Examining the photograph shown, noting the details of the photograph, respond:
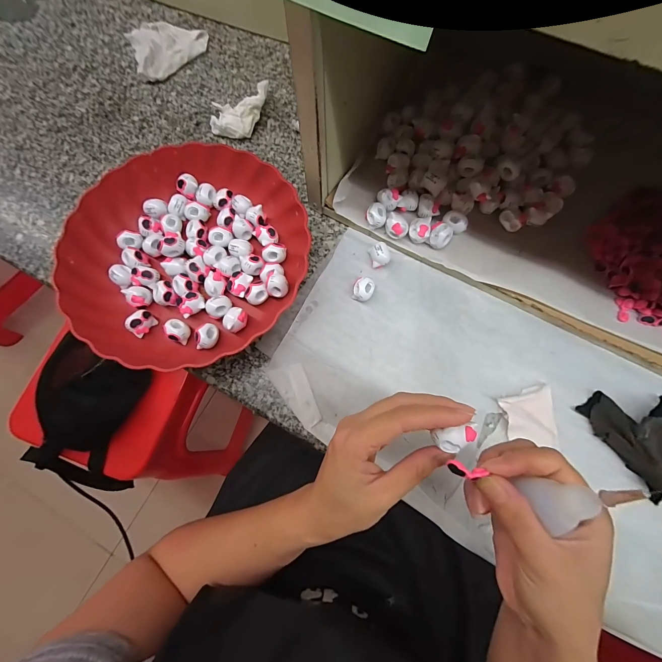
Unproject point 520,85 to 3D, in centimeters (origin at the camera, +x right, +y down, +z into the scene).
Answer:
(22.6, -29.3, 36.5)

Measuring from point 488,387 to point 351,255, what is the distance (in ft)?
0.65

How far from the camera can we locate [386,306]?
1.077 feet

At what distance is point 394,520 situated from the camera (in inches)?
14.26

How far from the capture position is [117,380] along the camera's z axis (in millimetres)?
544

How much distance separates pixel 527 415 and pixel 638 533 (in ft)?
0.43

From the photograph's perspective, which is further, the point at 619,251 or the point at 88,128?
the point at 88,128

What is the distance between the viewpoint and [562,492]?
0.16 m

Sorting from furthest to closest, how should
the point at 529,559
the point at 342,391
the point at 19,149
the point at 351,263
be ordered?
the point at 19,149, the point at 351,263, the point at 342,391, the point at 529,559

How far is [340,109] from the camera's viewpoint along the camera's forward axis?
0.874ft

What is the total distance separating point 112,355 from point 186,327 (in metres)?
0.07

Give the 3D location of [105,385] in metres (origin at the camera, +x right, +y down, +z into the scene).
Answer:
(-0.397, 0.095, 0.538)

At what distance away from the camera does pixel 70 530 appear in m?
1.68

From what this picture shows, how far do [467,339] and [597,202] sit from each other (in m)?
0.23

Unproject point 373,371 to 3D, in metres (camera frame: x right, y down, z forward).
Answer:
(0.043, 0.040, 0.307)

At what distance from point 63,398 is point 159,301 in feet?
1.17

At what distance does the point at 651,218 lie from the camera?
326mm

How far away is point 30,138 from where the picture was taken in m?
0.42

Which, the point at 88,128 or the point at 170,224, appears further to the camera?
the point at 88,128

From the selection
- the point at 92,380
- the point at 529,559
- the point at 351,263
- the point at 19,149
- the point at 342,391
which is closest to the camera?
the point at 529,559

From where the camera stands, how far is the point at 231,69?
1.456 feet

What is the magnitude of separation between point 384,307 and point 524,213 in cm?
18.0

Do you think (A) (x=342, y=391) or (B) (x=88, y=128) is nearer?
(A) (x=342, y=391)
